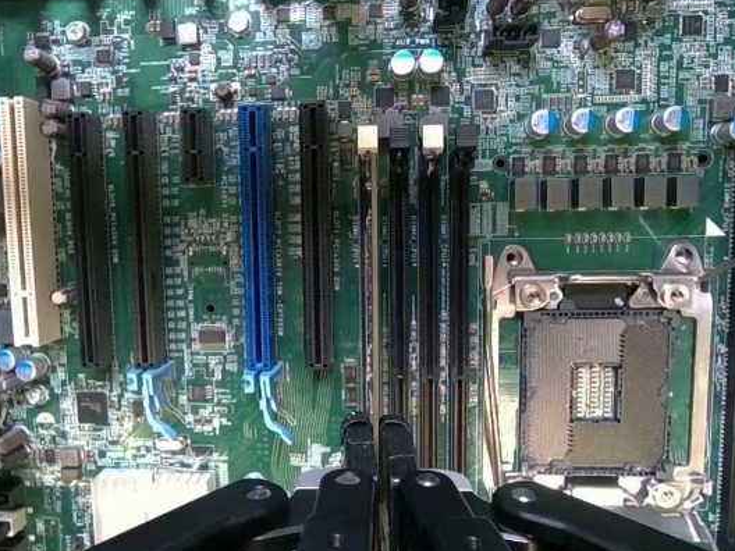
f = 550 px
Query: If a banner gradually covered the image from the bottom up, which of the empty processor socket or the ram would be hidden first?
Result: The empty processor socket.
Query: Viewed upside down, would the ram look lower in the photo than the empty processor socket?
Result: Yes.
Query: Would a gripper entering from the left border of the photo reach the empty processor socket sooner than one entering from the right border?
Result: No.
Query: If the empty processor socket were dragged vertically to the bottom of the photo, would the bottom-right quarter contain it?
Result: Yes.
